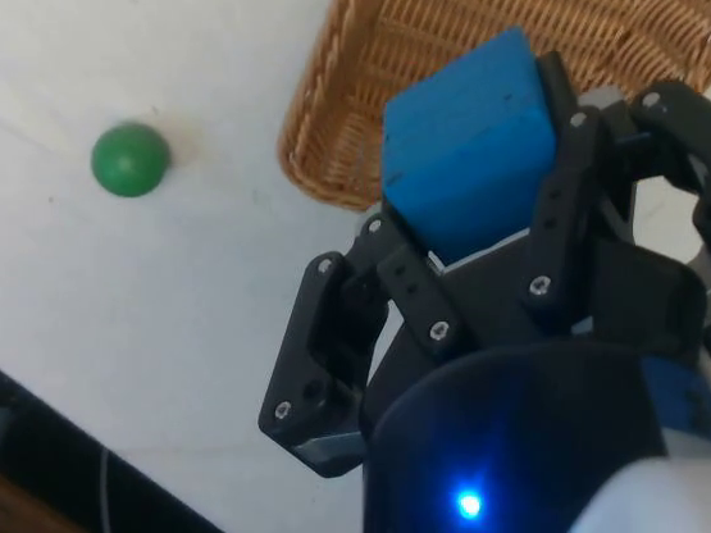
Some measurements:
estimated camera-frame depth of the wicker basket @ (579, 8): 41.3 centimeters
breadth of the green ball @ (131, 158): 4.7 centimeters
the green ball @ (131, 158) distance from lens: 46.3 centimeters
